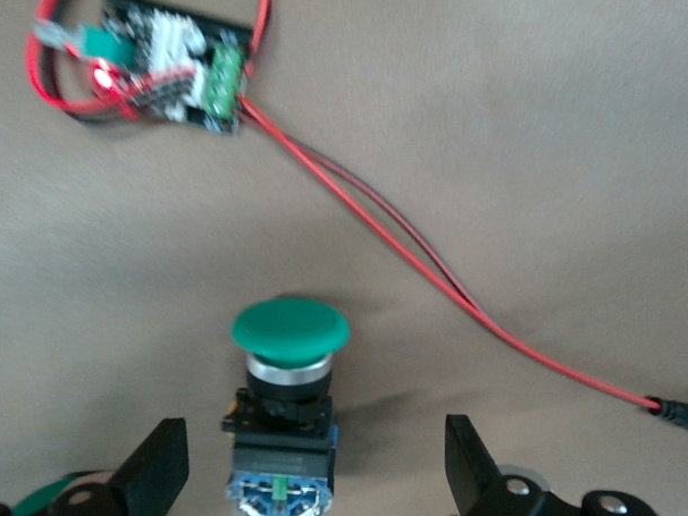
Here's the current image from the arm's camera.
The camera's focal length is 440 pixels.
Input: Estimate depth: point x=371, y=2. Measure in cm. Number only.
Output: 14.5
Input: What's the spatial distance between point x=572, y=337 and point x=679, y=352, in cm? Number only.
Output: 4.2
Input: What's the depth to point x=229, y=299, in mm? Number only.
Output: 166
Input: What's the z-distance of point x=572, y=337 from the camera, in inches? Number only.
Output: 6.6
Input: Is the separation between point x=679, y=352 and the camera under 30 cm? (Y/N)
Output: Y.
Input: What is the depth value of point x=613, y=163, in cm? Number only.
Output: 15.4
